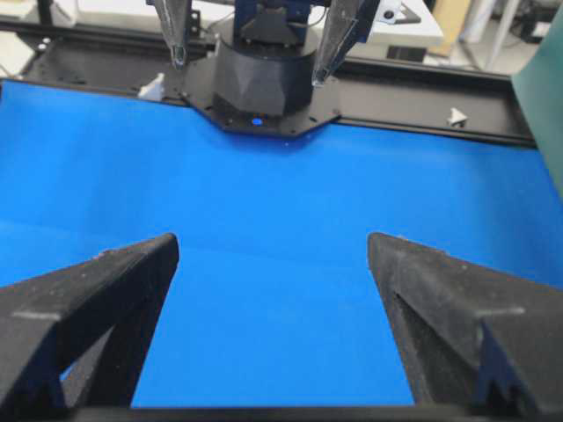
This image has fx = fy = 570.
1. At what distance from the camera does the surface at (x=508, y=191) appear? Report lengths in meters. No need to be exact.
0.66 meters
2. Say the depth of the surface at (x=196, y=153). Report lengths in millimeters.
643 millimeters
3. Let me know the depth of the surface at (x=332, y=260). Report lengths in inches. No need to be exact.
22 inches
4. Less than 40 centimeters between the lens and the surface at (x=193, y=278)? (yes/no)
No
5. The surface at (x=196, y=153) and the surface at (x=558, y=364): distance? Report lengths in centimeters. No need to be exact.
59 centimeters
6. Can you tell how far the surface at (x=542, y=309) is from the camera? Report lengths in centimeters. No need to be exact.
9 centimeters
